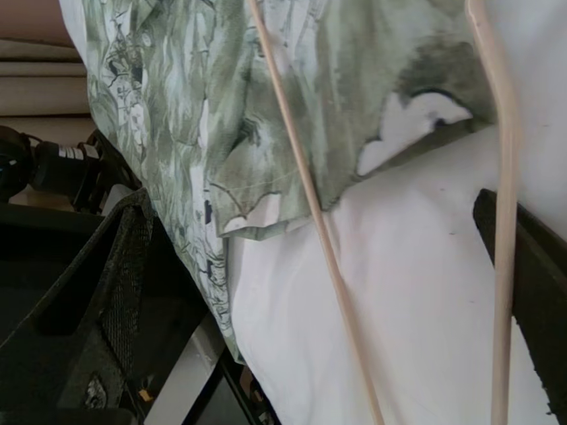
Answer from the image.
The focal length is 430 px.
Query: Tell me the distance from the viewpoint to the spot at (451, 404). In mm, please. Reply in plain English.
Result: Close to 148 mm.
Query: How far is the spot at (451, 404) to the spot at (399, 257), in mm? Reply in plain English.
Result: Roughly 54 mm.
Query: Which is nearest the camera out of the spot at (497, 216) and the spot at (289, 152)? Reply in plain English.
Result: The spot at (497, 216).
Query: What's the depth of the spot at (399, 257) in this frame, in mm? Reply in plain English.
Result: The spot at (399, 257) sits about 159 mm away.
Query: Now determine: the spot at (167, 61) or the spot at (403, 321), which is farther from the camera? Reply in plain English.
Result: The spot at (167, 61) is further away.
